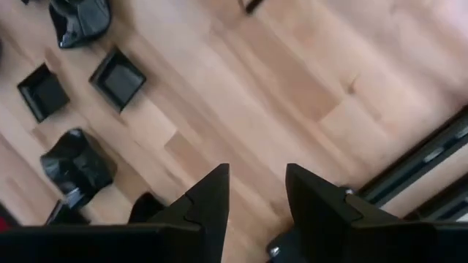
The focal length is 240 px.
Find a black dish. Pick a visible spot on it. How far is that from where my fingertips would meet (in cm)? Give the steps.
Where the fingertips would meet: at (261, 172), depth ≈ 10.9 cm
Black dish: at (41, 90), depth ≈ 33.2 cm
Forward = object depth − fingertip depth = 33.2 − 10.9 = 22.3 cm
Right of the fingertips ≈ -29.0 cm
Down from the fingertips ≈ -7.6 cm
Total distance = √(forward² + right² + down²) = √(22.3² + (-29.0)² + (-7.6)²) = 37.4 cm
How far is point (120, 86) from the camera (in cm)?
29.8
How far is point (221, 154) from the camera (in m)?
0.302
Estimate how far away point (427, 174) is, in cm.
25.3
